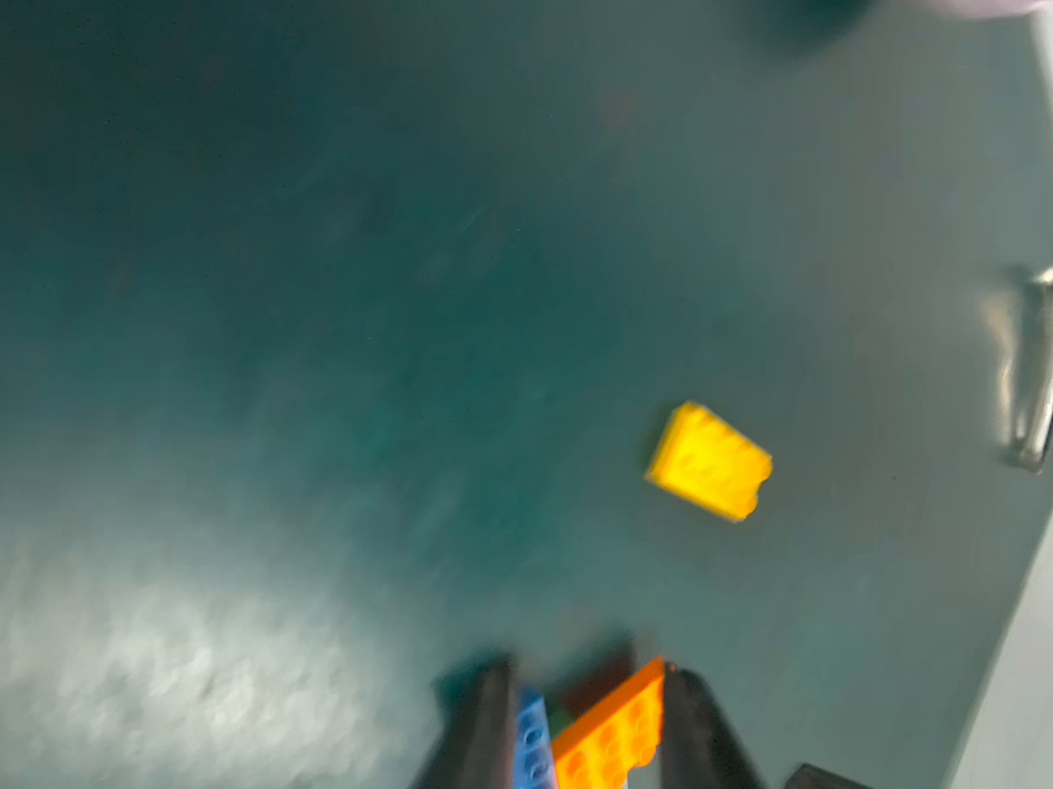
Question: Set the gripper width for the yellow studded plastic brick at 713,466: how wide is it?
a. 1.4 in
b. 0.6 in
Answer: a

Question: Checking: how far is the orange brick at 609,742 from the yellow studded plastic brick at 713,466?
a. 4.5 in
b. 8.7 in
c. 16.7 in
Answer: a

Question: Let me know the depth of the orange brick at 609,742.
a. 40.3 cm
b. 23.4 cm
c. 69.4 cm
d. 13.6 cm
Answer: b

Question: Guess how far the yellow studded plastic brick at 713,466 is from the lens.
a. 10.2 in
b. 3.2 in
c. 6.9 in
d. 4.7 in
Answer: a

